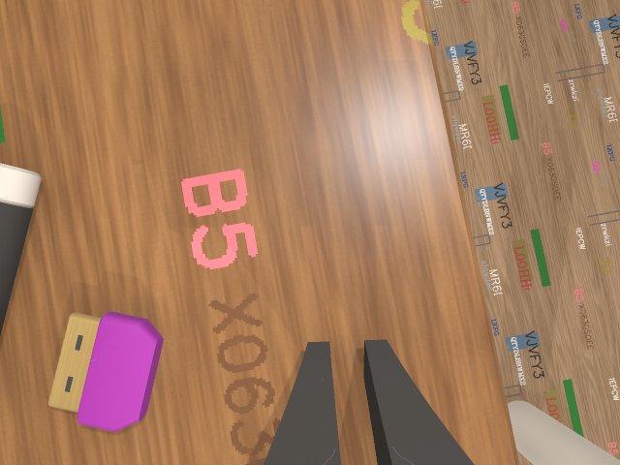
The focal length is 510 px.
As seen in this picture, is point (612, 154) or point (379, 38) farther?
point (612, 154)

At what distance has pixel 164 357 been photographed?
16.0 cm

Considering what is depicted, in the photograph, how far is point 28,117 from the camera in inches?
6.52

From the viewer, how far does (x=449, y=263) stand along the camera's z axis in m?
0.160

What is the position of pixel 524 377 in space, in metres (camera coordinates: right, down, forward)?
(0.445, 0.301, 1.061)

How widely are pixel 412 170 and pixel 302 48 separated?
5.3 cm

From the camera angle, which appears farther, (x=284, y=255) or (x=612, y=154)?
(x=612, y=154)

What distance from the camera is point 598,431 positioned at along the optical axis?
3.448ft

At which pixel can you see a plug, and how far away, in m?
(107, 369), 0.150 m

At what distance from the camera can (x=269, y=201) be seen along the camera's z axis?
16.3 cm

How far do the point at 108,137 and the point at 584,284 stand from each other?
1.120 metres

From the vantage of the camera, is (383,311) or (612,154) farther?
(612,154)

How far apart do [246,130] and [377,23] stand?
0.180 ft

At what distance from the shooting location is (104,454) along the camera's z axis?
0.518ft

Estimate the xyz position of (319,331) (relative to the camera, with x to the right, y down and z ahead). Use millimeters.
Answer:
(3, 31, 159)

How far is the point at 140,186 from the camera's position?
16.4 centimetres

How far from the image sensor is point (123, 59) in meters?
0.167

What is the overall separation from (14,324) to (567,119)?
1170mm
